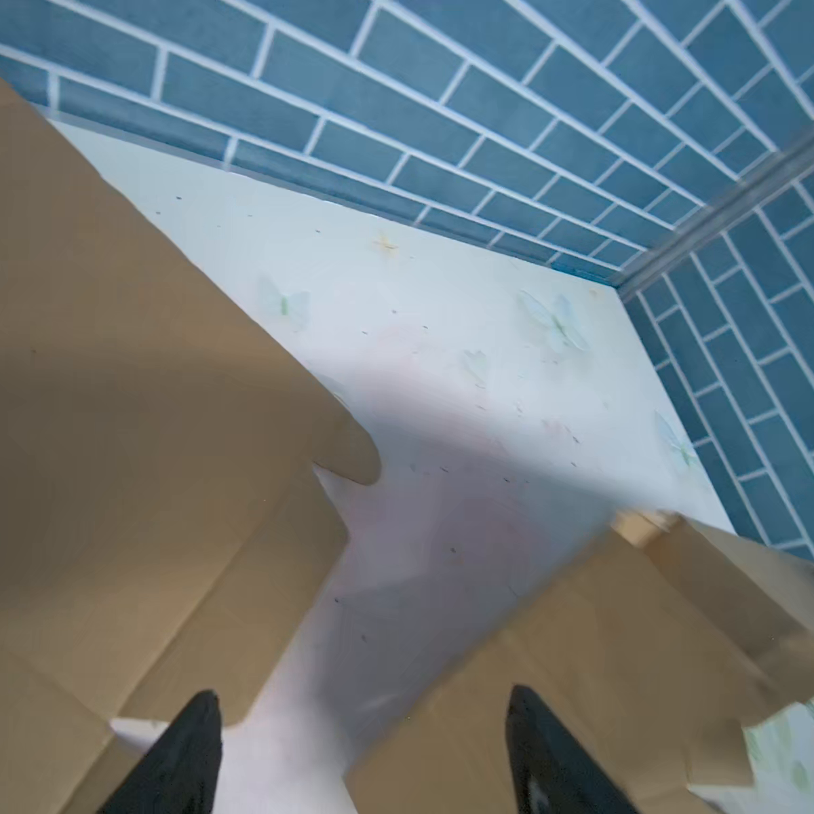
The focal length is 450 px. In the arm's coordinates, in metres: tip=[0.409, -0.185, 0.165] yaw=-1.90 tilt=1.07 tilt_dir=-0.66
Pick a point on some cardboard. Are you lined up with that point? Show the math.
Cardboard: at (35, 527)
Spot straight below the gripper: (181, 718)
Offset right in the image: about -0.077 m
Offset up in the image: about 0.071 m
Image right, in the arm's axes = (cos(yaw), sin(yaw)) = (cos(-1.90), sin(-1.90)) = (-0.323, -0.946)
Image up, in the arm's axes = (-sin(yaw), cos(yaw)) = (0.946, -0.323)
Move = offset right * image right + offset up * image up = -0.077 * (-0.323, -0.946) + 0.071 * (0.946, -0.323) = (0.092, 0.050) m
Goal = tip + move = (0.409, -0.185) + (0.092, 0.050) = (0.501, -0.135) m
Length of the move = sqrt(0.092^2 + 0.050^2) = 0.105 m
Lined up (within 0.02 m)? 0.105 >= 0.02, so no
